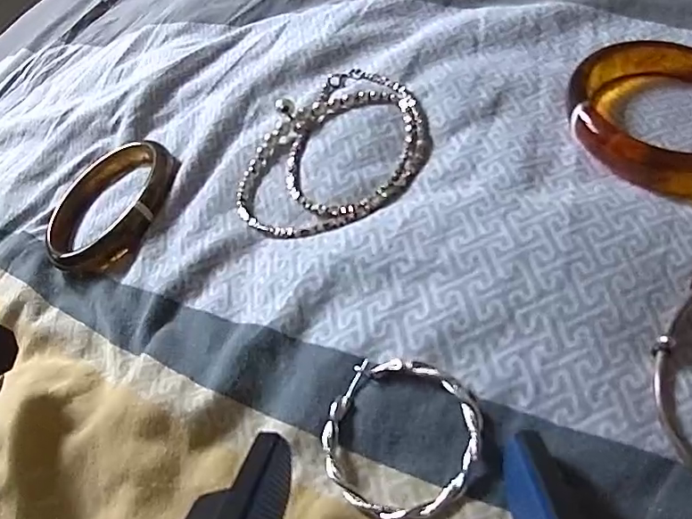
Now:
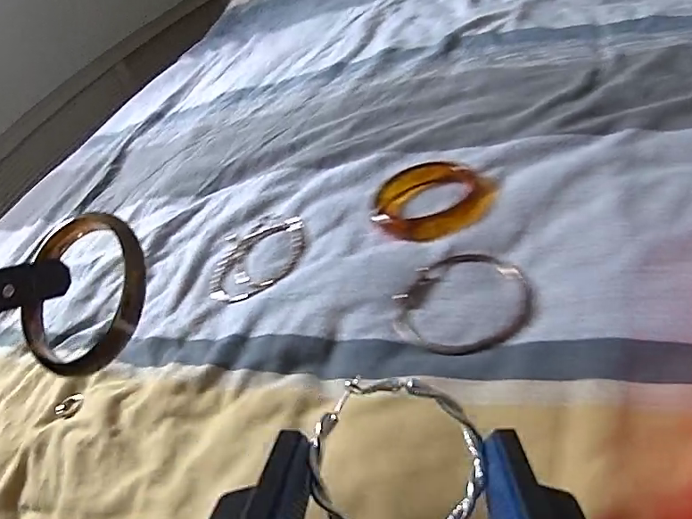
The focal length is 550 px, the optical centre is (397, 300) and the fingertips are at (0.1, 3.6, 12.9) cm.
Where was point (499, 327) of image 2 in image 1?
out of view
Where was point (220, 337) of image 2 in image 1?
[242, 320]
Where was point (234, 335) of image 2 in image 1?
[268, 327]
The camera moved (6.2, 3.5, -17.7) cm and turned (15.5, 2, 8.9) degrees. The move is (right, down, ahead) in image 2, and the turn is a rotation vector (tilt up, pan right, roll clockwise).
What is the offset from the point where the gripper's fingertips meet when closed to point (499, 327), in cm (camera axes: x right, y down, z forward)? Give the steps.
In image 1: out of view, so can't triangulate
Depth by eye ≈ 26.7 cm
Right of the camera = (x − centre x) × depth / focal length = (499 − 397) × 26.7 / 550 = 5.0 cm
Down from the camera = (y − centre y) × depth / focal length = (327 − 300) × 26.7 / 550 = 1.3 cm
Offset = (right, down, depth) − fingertips = (5.0, 1.3, 26.7) − (0.1, 3.6, 12.9) = (4.9, -2.3, 13.8) cm
Would closing now pinch that exact spot? no
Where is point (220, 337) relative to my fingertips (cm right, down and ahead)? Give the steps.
In image 1: (242, 320)
Lens distortion: small
Without the rotation = (242, 320) rotated by (-15.5, -2, -8.9) degrees = (229, 502)
Parallax in y = 502 − 337 = 165 px
Pixels from centre = 502 − 300 = 202 px
Depth = (focal length × move down − pixels from centre × move ahead) / parallax = (550 × 3.5 − 202 × (-17.7)) / 165 = (1925 − (-3575.4)) / 165 = 5500.4 / 165 = 33.3 cm
Right of the camera ≈ -11.2 cm
Down from the camera ≈ 2.3 cm
Offset = (right, down, depth) − fingertips = (-11.2, 2.3, 33.3) − (0.1, 3.6, 12.9) = (-11.3, -1.3, 20.4) cm
Would closing now pinch that exact spot? no
